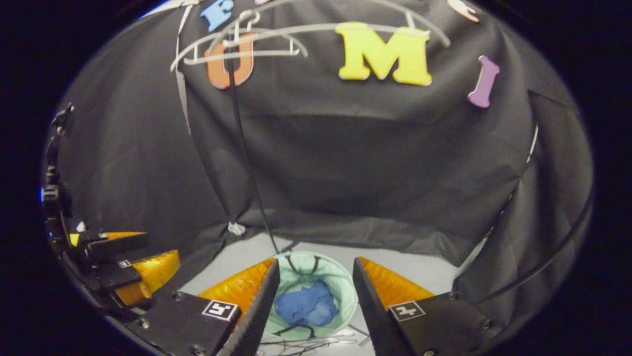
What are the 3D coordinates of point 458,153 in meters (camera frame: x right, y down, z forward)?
(0.639, -0.135, 0.651)

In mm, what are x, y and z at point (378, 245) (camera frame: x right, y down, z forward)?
(399, 481, 1060)

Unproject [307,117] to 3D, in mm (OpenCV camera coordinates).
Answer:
(-34, -271, 698)

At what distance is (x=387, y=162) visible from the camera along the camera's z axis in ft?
2.478

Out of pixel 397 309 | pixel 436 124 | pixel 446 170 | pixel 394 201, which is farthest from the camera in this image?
pixel 394 201

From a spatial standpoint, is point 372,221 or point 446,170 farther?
point 372,221

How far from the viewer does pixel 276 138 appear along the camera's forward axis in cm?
77.7

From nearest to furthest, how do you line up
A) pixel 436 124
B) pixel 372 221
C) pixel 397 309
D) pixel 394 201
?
1. pixel 397 309
2. pixel 436 124
3. pixel 394 201
4. pixel 372 221

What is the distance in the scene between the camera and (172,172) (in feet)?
2.491

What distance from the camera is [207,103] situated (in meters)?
0.714

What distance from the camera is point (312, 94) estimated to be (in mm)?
643

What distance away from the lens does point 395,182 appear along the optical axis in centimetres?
81.4

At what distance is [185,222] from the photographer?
893mm

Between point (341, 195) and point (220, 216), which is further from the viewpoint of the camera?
point (220, 216)

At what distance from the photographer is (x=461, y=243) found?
0.824 meters

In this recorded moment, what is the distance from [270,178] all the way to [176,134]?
1.859 ft

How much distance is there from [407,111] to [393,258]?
943 millimetres

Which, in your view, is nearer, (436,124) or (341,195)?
(436,124)

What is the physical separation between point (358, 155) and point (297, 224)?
0.623 m

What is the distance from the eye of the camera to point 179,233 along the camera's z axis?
858mm

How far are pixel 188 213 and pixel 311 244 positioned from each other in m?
0.834

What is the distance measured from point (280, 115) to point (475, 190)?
1057mm

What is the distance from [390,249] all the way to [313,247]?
1.673ft
